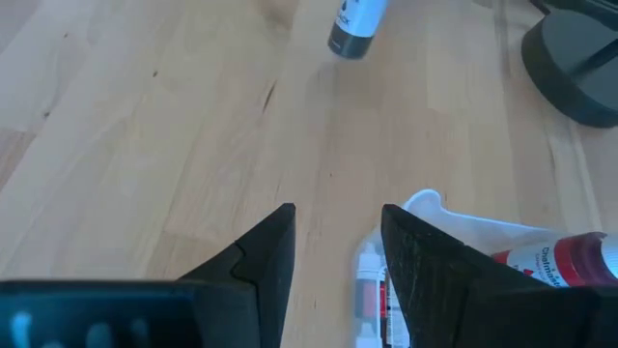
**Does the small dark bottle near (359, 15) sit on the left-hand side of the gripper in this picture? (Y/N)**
N

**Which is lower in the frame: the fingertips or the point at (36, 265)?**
the point at (36, 265)

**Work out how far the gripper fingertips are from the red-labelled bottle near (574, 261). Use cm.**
approximately 16.7 cm

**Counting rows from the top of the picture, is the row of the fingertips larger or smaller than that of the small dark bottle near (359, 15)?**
larger

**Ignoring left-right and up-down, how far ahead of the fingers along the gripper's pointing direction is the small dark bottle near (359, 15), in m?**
approximately 0.193 m

